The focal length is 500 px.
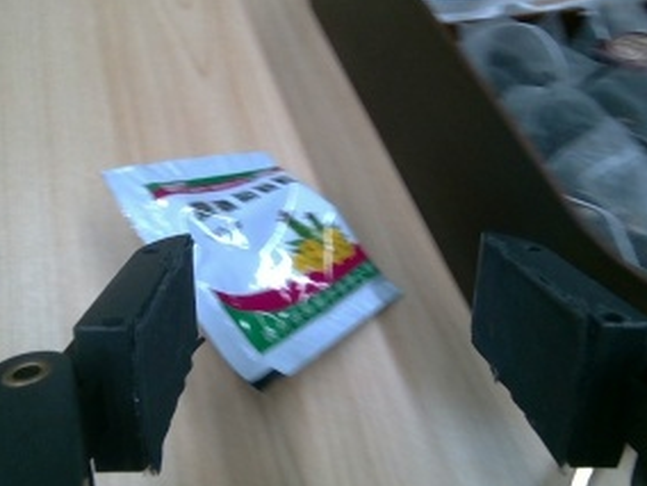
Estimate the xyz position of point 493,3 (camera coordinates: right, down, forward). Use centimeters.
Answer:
(6.2, -8.8, 18.4)

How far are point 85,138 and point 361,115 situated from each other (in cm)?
11.5

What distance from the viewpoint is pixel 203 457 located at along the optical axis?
0.461ft

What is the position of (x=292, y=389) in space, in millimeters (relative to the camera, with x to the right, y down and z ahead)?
(-10, 45, 154)

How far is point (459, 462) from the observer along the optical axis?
152 millimetres

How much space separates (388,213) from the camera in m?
0.194

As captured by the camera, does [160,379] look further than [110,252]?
No

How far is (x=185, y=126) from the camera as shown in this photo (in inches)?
7.86

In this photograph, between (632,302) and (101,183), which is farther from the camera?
(101,183)

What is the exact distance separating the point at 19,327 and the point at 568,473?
0.176 metres

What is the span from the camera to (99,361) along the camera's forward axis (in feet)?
0.214

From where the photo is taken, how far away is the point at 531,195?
0.137 metres

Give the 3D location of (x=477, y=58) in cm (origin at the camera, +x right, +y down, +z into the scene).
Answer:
(5.0, -6.0, 16.4)

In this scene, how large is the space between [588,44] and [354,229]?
106mm

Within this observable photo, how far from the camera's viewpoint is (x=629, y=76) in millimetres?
168

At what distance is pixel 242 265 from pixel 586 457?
0.103 m

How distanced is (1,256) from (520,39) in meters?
0.191

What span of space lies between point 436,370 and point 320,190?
0.259ft

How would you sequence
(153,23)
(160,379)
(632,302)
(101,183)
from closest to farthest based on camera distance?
(160,379) < (632,302) < (101,183) < (153,23)

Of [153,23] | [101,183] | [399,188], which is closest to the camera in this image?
[101,183]

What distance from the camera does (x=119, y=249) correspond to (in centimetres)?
16.8

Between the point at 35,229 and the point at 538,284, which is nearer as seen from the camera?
the point at 538,284

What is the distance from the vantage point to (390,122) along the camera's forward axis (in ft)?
0.653
